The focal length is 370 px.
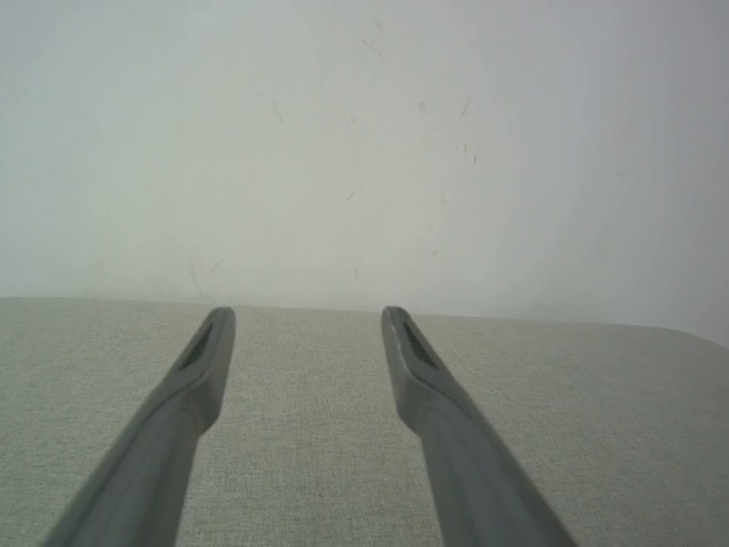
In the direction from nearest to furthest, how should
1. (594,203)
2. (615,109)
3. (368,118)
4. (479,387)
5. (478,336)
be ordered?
(479,387) < (478,336) < (368,118) < (615,109) < (594,203)

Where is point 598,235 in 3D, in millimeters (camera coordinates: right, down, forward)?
(405, -67, 694)

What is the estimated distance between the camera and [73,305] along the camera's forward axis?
398mm

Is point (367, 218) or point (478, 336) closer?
point (478, 336)

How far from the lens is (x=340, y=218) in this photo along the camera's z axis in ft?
1.924

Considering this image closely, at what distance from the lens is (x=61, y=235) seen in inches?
20.25

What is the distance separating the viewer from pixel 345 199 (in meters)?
0.575

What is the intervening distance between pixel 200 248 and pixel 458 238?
1.379ft

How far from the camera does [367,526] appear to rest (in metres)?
0.219

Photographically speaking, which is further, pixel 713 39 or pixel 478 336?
pixel 713 39

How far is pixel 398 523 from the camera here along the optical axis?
223mm

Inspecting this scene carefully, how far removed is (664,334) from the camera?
517mm

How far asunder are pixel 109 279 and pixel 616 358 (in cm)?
69.8

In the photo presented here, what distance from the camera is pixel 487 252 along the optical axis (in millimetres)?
669

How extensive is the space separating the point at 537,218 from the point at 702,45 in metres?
0.333

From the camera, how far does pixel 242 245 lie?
0.577 meters

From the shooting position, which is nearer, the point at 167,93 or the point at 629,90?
the point at 167,93

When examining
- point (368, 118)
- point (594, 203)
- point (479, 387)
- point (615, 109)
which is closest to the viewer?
point (479, 387)

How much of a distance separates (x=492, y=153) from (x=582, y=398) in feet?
1.222

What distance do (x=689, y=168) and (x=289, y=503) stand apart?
2.619ft

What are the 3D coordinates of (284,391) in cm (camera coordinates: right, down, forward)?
(-6.7, 9.7, 30.6)

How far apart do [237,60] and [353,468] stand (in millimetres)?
477

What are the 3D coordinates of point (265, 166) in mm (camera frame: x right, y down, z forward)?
(-144, -154, 526)
